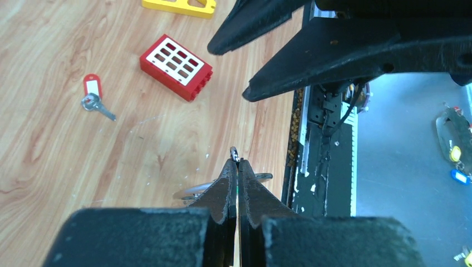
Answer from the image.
If you nudge a selection box from the red block located at column 169, row 62 to the key located at column 92, row 104 on this image using arrow keys, do you press right or left?
left
Which of right or left would make the claim 'the key located at column 92, row 104 isn't on the gripper's ___' a lie, judging by the camera view?
left
Which side border of the image, right or left, has less space between it and the red tag located at column 92, row 85?
left
If the red block located at column 169, row 62 were slid straight toward the red tag located at column 92, row 85, would it move left or right across the image?
left
